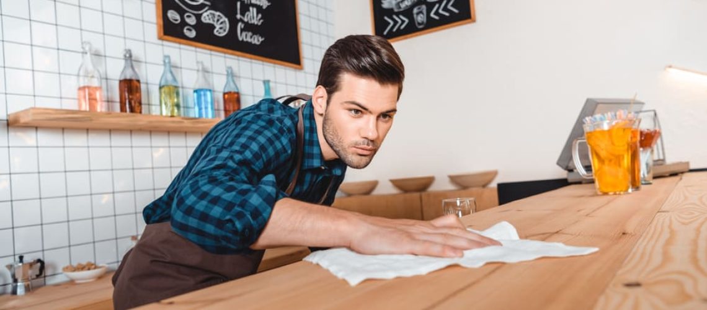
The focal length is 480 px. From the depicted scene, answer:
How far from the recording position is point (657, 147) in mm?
2410

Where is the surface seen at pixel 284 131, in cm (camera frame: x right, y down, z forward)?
(-15, -5, 105)

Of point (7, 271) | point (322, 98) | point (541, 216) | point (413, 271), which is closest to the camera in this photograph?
point (413, 271)

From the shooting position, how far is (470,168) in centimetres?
309

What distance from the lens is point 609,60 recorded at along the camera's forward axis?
2.63m

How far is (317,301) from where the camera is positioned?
423 millimetres

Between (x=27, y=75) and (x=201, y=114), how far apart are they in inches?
29.3

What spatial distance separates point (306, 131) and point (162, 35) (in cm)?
147

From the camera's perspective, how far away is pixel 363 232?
25.5 inches

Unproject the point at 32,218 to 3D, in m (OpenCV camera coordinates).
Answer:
(-1.23, 0.24, 1.86)

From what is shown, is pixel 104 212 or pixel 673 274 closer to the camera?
pixel 673 274

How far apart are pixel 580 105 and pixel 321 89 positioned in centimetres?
201

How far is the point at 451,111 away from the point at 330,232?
2620 millimetres

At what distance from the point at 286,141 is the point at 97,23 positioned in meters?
1.55

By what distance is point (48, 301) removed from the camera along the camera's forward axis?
5.15ft

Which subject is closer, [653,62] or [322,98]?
[322,98]

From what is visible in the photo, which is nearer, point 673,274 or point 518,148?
point 673,274

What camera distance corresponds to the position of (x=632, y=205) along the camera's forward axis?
3.32 ft

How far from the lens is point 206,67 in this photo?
2.58m

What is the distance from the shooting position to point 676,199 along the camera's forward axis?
3.43 ft

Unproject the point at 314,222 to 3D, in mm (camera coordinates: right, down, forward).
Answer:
(-57, 98, 698)

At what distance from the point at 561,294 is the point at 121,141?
2.14 metres

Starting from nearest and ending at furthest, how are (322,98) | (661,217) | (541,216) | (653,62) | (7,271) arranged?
(661,217) < (541,216) < (322,98) < (7,271) < (653,62)
